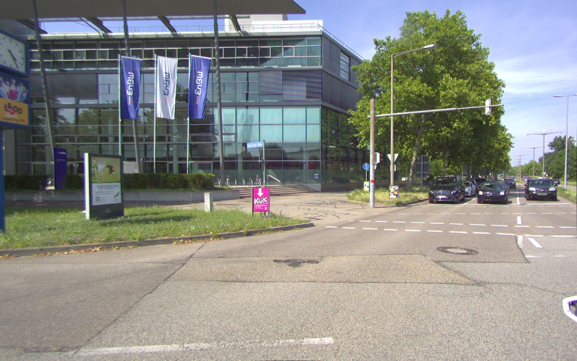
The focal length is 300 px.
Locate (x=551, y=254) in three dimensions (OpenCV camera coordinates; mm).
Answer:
(5563, 1466, 6318)

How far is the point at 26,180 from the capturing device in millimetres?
20777

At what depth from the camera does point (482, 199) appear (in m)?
21.4

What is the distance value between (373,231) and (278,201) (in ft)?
32.3

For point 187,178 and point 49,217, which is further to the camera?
point 187,178

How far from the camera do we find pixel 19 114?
27.7 feet

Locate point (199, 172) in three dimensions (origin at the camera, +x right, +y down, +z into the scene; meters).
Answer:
(-6.41, -0.66, 20.77)

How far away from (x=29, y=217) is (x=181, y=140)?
29.6 m

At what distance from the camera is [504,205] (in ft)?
57.7

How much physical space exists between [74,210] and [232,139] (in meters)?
20.6

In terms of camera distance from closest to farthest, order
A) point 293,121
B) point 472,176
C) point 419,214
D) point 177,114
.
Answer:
1. point 419,214
2. point 293,121
3. point 177,114
4. point 472,176

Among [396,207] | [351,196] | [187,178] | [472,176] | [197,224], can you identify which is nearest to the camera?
[197,224]

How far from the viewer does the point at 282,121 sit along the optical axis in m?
32.6

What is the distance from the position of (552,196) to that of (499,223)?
17.3 meters

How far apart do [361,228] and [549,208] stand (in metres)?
12.0

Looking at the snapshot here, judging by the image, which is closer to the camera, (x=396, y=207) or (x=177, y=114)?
(x=396, y=207)

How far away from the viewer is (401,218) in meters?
12.2

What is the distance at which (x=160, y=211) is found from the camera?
40.5ft

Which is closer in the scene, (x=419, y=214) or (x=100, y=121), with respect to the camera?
(x=419, y=214)

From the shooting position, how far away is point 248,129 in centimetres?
4313

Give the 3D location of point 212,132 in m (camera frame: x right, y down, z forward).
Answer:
(-8.69, -5.37, 32.96)

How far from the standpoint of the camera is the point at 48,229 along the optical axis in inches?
333

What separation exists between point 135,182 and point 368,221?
663 inches
